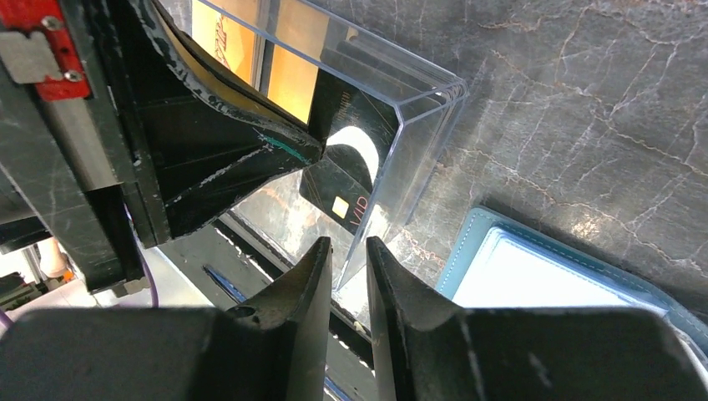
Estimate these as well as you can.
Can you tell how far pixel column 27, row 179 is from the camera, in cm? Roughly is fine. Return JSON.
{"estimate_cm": 8}

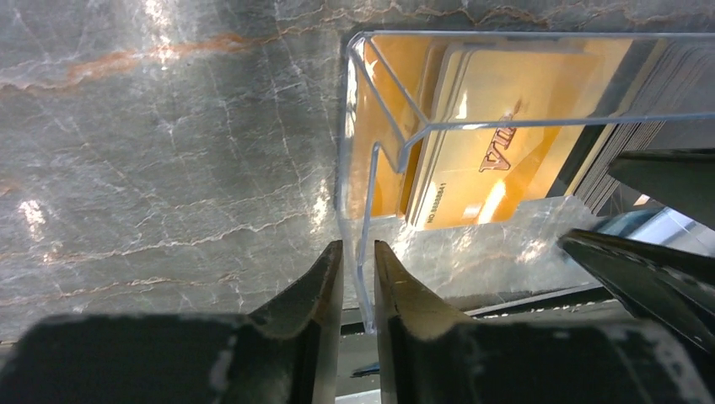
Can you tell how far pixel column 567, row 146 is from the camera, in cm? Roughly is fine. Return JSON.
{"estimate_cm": 18}

